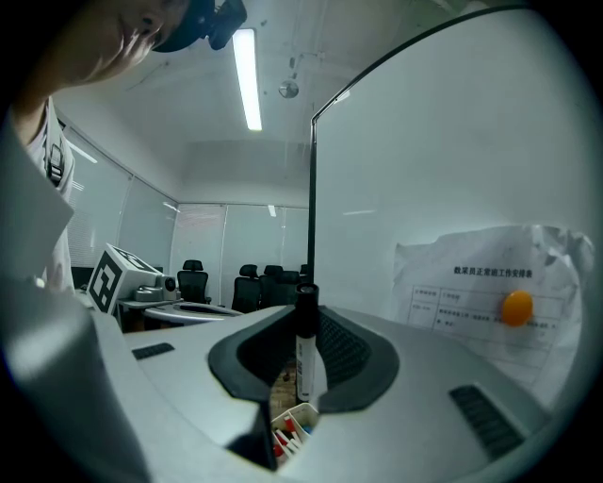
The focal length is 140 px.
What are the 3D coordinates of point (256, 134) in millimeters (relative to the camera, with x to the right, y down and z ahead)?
(-916, -1969, 2278)

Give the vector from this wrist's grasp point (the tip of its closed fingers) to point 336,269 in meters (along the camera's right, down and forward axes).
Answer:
(0.058, -0.003, 0.114)

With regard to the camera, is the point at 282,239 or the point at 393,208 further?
the point at 282,239

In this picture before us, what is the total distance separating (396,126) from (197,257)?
10.281 ft

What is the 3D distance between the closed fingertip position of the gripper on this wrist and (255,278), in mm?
2001

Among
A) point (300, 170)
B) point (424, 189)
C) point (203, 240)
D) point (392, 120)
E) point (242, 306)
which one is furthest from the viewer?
point (300, 170)

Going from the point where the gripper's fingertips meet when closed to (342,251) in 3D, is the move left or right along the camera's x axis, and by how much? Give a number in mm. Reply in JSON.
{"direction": "right", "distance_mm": 65}

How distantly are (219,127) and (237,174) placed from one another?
993 millimetres

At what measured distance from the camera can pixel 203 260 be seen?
2.348 metres

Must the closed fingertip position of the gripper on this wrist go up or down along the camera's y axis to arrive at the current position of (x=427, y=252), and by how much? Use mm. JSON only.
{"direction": "up", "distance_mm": 39}

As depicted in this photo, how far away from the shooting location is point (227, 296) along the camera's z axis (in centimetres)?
231.5

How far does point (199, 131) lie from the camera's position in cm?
200.3

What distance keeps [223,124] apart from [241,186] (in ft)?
4.038

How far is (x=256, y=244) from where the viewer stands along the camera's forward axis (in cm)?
254.3

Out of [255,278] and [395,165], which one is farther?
[255,278]

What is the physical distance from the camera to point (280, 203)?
2675 millimetres

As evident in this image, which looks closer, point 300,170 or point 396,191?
point 396,191

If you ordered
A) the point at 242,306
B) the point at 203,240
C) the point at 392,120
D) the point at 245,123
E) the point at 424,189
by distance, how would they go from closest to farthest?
the point at 424,189 < the point at 392,120 < the point at 242,306 < the point at 245,123 < the point at 203,240

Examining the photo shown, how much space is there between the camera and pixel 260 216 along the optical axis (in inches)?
102.91

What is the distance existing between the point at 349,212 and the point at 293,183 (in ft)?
9.102

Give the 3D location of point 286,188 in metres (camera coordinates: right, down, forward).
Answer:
(-0.359, -0.993, 2.725)

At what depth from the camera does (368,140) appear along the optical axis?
18.6 centimetres

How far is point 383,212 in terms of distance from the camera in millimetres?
164

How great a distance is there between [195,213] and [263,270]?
1797 millimetres

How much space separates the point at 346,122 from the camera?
0.751 feet

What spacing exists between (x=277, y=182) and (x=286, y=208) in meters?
0.560

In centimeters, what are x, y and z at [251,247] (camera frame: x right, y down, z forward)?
(-99.2, 17.3, 252.1)
